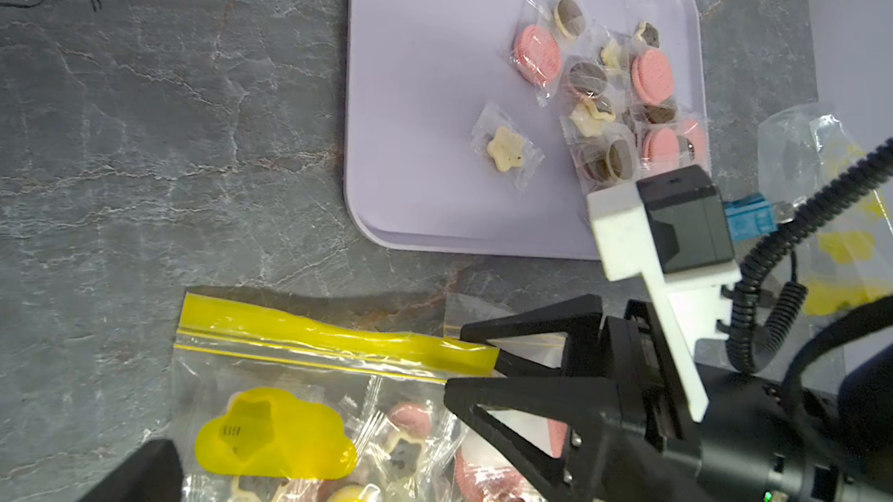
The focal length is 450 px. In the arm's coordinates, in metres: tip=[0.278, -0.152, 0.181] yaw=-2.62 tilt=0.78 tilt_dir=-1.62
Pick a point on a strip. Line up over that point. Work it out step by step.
Strip: pixel (339, 341)
Where the gripper would land: (239, 363)
Gap right in the picture ≈ 0.050 m
Gap up in the picture ≈ 0.008 m
Picture right, in the arm's axes = (cos(yaw), sin(yaw)) = (cos(-2.62), sin(-2.62)) = (-0.867, -0.498)
Picture up, in the arm's axes = (-sin(yaw), cos(yaw)) = (0.498, -0.867)
Move = gap right · picture right + gap up · picture up = 0.050 · (-0.867, -0.498) + 0.008 · (0.498, -0.867) = (-0.039, -0.032) m
Target = tip + move = (0.278, -0.152) + (-0.039, -0.032) = (0.239, -0.184) m
Length of the move = √((-0.039)² + (-0.032)²) = 0.050 m
Already lined up (within 0.02 m)? 0.050 ≥ 0.02, so no
